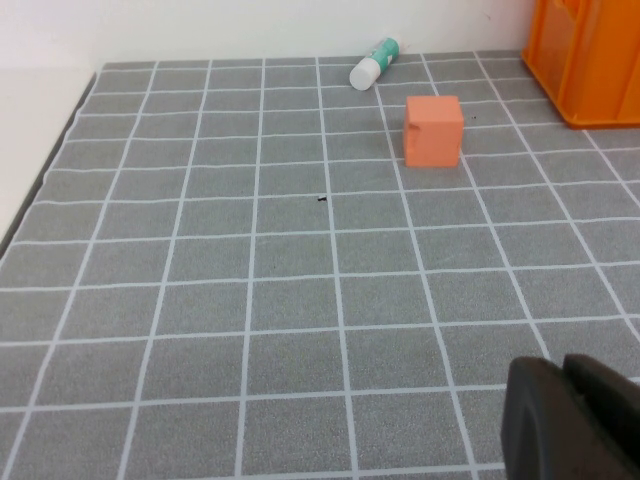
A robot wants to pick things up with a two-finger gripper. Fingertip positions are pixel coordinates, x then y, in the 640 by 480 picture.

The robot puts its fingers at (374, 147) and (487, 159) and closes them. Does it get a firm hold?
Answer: Yes

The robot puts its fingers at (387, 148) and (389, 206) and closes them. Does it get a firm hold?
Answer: No

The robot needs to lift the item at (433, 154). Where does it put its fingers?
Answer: [[388, 143], [471, 145]]

